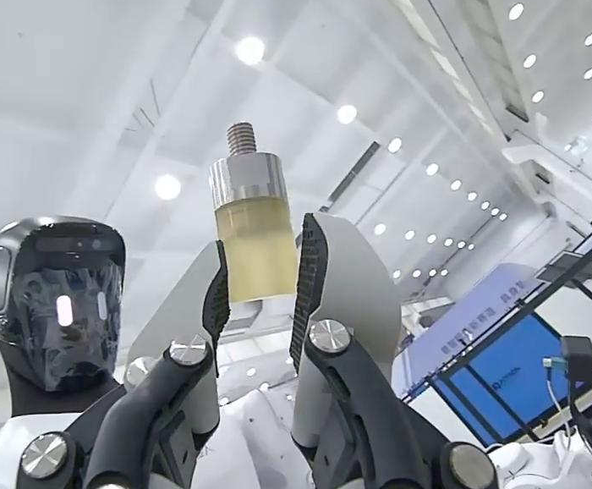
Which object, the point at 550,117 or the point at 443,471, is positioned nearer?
the point at 443,471

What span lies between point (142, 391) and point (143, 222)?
433.0cm

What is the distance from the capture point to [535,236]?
642.6 cm

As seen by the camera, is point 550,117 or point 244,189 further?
point 550,117

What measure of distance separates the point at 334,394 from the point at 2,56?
359.8 cm

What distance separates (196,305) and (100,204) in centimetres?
409.7

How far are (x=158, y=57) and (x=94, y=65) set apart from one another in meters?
0.50

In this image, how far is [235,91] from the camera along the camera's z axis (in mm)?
3826

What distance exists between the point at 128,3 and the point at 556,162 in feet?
18.90

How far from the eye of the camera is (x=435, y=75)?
528.6 centimetres

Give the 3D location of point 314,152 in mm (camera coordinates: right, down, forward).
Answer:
(146, -1056, 4859)

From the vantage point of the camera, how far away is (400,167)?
19.640 feet

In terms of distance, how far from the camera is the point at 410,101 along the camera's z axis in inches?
208.17

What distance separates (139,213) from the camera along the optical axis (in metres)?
4.03

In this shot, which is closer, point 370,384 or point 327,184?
point 370,384

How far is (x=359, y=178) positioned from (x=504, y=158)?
106.08 inches

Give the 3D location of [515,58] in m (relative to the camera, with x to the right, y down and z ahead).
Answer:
(2.706, -2.305, 5.160)

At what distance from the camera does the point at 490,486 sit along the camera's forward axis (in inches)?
2.79

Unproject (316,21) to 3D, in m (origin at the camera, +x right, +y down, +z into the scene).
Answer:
(0.156, -2.097, 3.857)

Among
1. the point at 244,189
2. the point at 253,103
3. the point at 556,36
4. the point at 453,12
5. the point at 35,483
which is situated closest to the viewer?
the point at 35,483

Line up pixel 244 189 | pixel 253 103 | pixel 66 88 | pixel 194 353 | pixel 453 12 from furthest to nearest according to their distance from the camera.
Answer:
pixel 453 12 > pixel 253 103 > pixel 66 88 > pixel 244 189 > pixel 194 353

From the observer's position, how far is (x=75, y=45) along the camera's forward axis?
2.91 meters

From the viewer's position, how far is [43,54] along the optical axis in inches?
111.46
